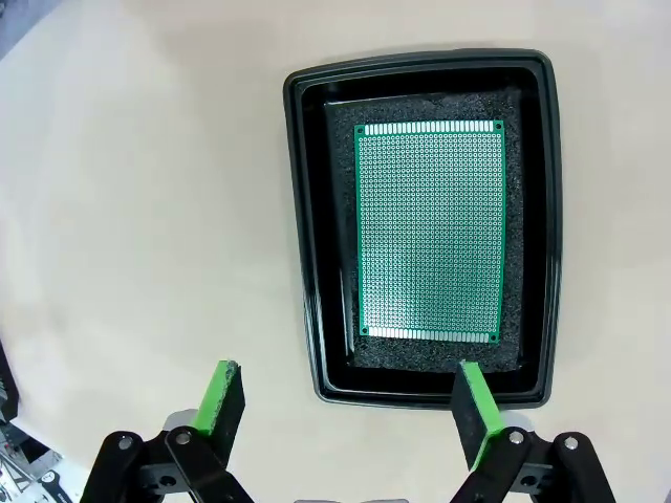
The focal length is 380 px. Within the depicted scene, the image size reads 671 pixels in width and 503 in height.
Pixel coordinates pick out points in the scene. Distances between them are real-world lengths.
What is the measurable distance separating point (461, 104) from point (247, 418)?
271mm

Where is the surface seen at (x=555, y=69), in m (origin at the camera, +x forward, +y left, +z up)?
(0.168, -0.122, 0.107)

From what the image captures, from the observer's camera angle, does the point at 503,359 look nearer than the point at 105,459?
No

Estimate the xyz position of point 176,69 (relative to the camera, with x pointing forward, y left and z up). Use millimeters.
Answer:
(235, 118, 140)

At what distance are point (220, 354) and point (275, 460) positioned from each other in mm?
103

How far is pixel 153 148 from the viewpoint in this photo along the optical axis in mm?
254

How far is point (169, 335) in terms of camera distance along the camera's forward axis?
0.287m

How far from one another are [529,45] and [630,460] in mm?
295

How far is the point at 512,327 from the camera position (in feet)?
0.647

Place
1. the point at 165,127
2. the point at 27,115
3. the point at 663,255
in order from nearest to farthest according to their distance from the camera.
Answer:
1. the point at 663,255
2. the point at 165,127
3. the point at 27,115

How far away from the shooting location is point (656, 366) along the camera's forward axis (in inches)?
7.01

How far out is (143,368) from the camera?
1.008ft

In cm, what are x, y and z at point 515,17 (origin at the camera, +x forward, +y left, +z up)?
(16.7, -10.2, 13.9)

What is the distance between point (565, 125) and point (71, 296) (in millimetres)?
441

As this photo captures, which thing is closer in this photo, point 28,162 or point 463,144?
point 463,144

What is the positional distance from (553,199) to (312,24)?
172 mm

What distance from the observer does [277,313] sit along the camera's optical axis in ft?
0.823

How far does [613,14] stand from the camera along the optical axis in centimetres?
14.5

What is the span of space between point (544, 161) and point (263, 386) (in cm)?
23.7

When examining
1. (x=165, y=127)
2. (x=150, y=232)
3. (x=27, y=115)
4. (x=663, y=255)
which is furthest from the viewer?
(x=27, y=115)

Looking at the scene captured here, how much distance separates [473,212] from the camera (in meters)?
0.192

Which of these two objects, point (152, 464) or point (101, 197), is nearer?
point (152, 464)

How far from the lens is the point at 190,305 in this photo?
27.3 centimetres
